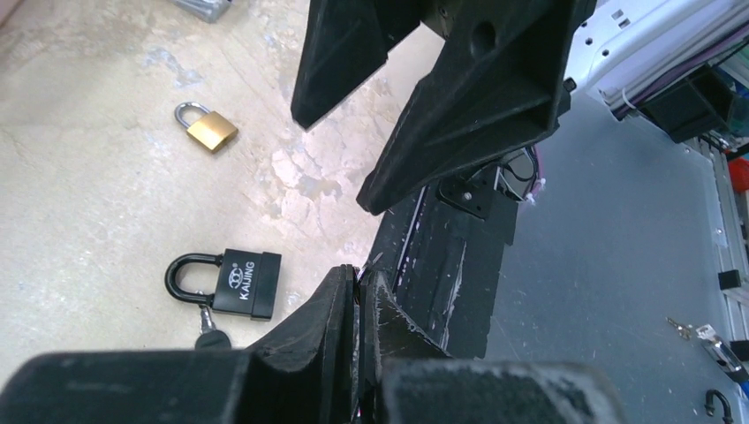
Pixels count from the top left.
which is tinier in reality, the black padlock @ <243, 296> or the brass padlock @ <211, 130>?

The brass padlock.

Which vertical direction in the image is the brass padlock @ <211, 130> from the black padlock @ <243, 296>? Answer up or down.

Up.

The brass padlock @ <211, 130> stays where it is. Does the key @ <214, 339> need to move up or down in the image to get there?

Up.

